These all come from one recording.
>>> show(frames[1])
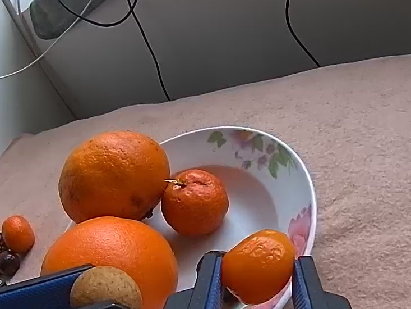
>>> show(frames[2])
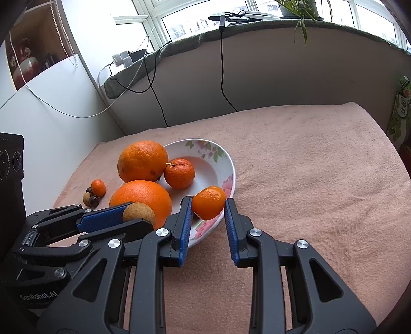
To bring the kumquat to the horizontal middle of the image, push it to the right.
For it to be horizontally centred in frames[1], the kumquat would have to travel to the right.
